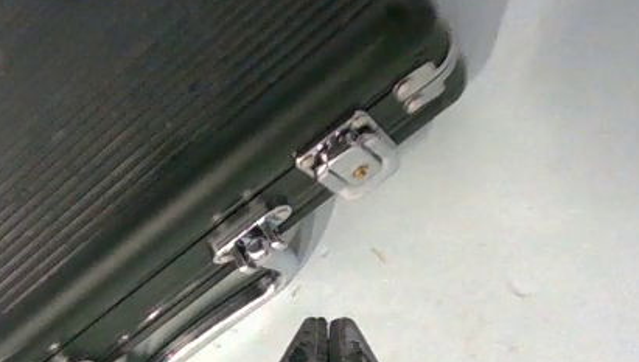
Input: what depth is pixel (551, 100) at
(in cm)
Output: It's 24.7 cm away.
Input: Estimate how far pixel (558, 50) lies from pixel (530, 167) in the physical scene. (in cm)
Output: I get 4.5 cm.
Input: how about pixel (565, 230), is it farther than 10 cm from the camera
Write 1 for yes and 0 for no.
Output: 1
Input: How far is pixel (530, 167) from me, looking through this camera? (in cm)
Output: Approximately 24.4 cm.
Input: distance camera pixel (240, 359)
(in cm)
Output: The depth is 27.2 cm.
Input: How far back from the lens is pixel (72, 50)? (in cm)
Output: The depth is 26.1 cm.
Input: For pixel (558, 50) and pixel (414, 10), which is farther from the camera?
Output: It's pixel (558, 50).
